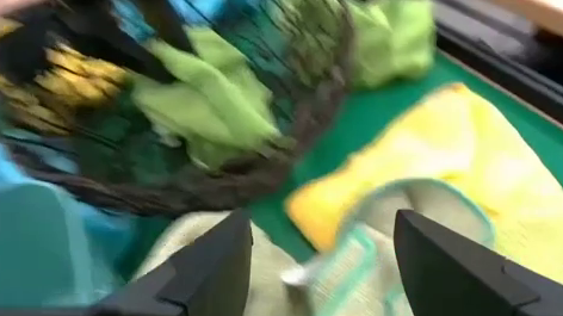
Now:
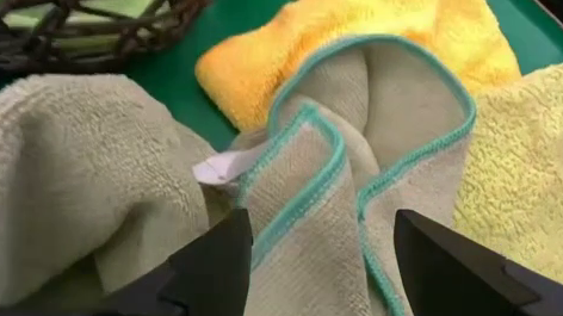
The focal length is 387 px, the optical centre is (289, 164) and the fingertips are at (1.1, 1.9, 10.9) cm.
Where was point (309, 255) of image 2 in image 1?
out of view
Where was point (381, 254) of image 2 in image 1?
out of view
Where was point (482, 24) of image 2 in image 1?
[521, 159]
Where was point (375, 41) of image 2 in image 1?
[412, 182]
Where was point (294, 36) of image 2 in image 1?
[355, 179]
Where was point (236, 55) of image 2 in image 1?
[314, 195]
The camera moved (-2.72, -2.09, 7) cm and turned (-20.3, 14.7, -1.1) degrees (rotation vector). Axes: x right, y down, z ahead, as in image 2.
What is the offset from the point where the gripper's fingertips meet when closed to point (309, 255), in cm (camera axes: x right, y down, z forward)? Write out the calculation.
In image 1: out of view, so can't triangulate
Depth by eye ≈ 13.0 cm
Right of the camera = (x − centre x) × depth / focal length = (309 − 289) × 13.0 / 387 = 0.7 cm
Down from the camera = (y − centre y) × depth / focal length = (255 − 164) × 13.0 / 387 = 3.1 cm
Offset = (right, down, depth) − fingertips = (0.7, 3.1, 13.0) − (1.1, 1.9, 10.9) = (-0.4, 1.2, 2.1) cm
Between the fingers? no
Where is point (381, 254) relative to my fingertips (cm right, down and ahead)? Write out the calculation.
In image 1: out of view, so can't triangulate
Depth by eye ≈ 14.0 cm
Right of the camera = (x − centre x) × depth / focal length = (381 − 289) × 14.0 / 387 = 3.3 cm
Down from the camera = (y − centre y) × depth / focal length = (254 − 164) × 14.0 / 387 = 3.3 cm
Offset = (right, down, depth) − fingertips = (3.3, 3.3, 14.0) − (1.1, 1.9, 10.9) = (2.2, 1.4, 3.1) cm
Between the fingers? no
